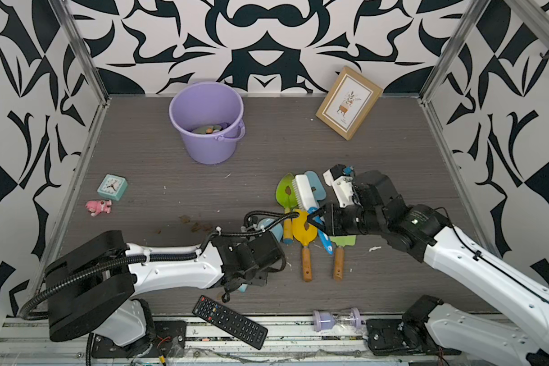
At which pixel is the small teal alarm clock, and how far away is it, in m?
(114, 187), 0.973 m
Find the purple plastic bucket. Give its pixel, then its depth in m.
(209, 121), 1.117 m
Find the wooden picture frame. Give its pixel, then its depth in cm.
(349, 99), 109.2 cm
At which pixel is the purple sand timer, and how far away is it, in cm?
(321, 320), 74.9 cm
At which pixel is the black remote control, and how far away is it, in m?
(248, 331), 0.747 m
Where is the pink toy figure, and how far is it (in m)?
(94, 208), 0.931 m
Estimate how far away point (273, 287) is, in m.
0.825
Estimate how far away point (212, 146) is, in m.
1.044
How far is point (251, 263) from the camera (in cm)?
64.4
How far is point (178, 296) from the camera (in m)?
0.815
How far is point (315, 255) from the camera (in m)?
0.872
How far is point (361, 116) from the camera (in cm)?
105.5
